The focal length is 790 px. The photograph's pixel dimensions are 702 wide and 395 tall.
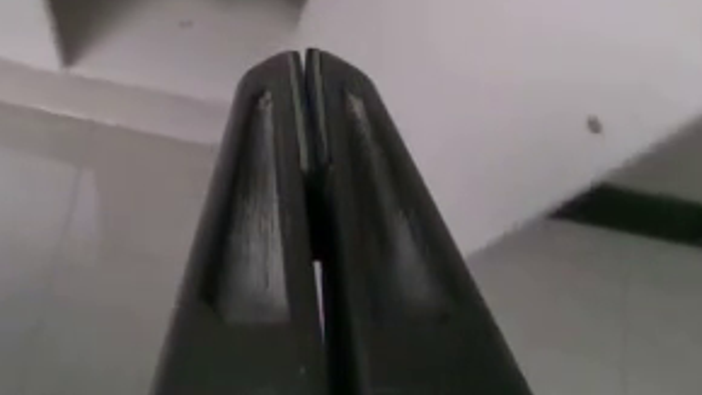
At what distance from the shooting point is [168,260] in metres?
1.08

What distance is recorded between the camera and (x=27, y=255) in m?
1.06

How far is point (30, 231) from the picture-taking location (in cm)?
106.0

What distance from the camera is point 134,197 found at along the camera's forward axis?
108.9cm

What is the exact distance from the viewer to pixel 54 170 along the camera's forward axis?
1071 mm

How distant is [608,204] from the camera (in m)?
1.21

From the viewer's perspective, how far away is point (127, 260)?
1074mm
